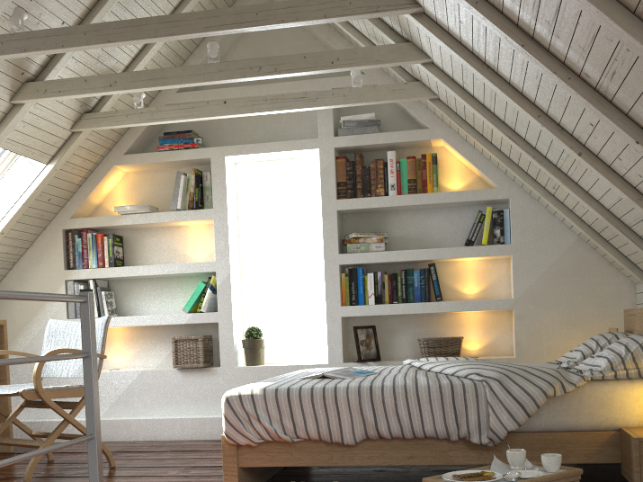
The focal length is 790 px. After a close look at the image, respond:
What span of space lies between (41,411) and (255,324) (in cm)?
153

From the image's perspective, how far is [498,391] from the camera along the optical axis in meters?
2.78

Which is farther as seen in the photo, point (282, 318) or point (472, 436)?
point (282, 318)

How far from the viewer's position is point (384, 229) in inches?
199

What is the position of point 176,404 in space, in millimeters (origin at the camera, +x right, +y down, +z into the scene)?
(-931, 1043, 4999)

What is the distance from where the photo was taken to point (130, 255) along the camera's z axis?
5.37 metres

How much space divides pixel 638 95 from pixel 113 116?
320cm

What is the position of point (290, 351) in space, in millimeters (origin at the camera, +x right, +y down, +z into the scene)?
(-209, 726, 5183)

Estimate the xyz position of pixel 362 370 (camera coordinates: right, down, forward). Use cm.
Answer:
(18, 56, 340)

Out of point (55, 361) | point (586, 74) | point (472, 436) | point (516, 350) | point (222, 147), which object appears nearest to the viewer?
point (586, 74)

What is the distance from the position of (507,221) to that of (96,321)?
2.42 metres

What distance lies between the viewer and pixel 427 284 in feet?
15.7

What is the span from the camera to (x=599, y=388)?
2.81 m

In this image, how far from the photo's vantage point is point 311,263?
5.29 m

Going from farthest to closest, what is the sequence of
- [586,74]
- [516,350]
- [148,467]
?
[516,350] > [148,467] > [586,74]

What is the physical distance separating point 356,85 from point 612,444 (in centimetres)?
243

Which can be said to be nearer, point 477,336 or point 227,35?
point 477,336

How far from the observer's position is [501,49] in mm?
2839

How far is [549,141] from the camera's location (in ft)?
11.1

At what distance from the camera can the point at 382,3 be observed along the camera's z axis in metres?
3.19

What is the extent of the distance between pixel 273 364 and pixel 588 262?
2020 millimetres

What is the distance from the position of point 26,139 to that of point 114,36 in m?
1.35

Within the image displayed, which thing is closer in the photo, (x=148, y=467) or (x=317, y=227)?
(x=148, y=467)
